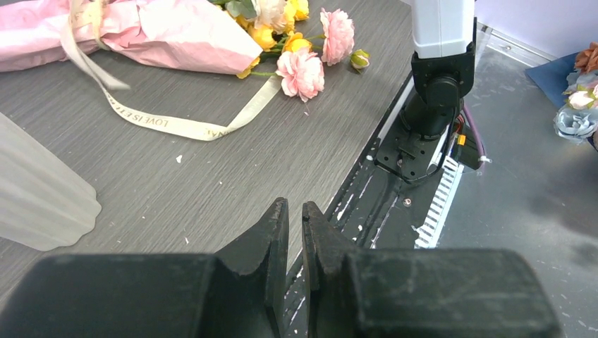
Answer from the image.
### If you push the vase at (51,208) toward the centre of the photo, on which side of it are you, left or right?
left

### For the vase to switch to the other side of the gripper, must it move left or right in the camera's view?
right

